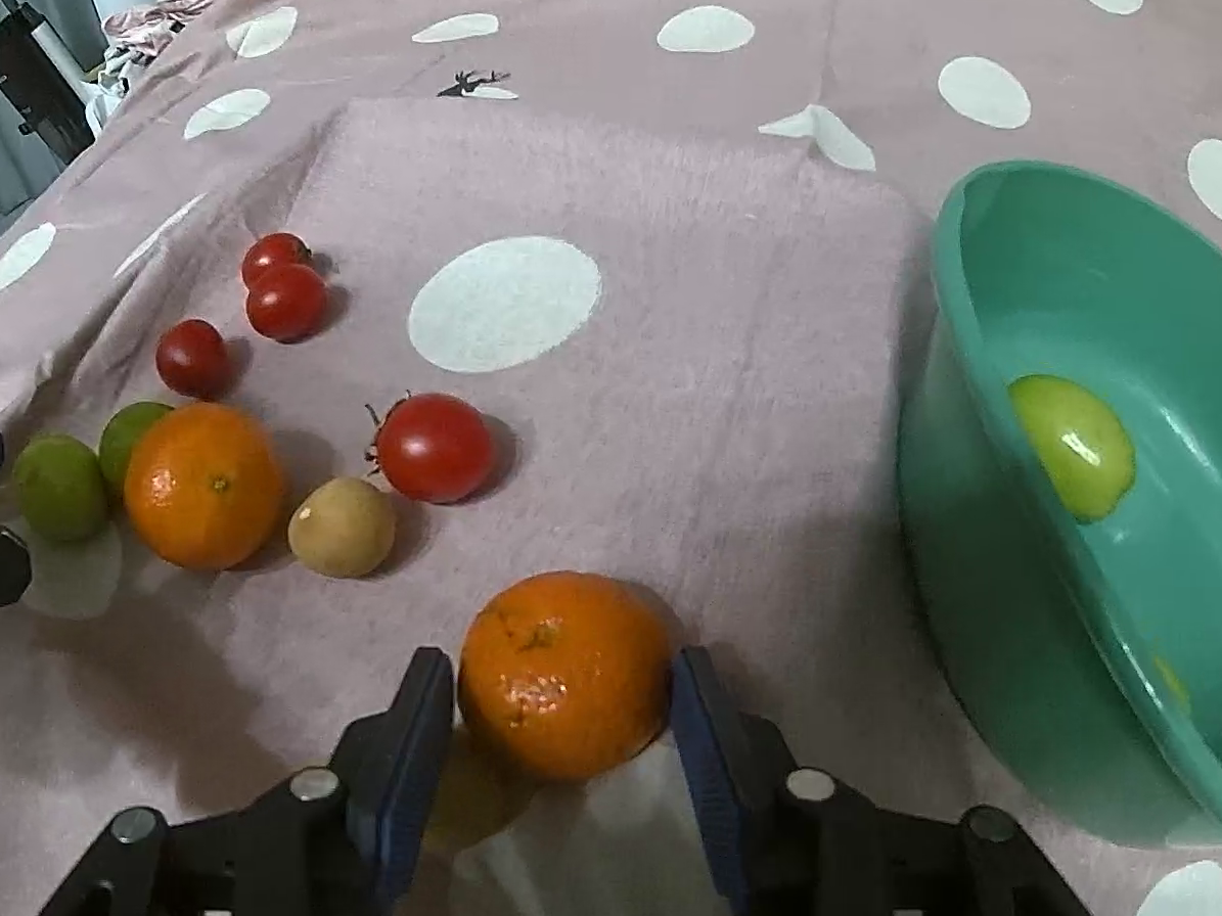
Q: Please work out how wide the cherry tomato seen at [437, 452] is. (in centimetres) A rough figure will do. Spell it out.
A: Three centimetres.
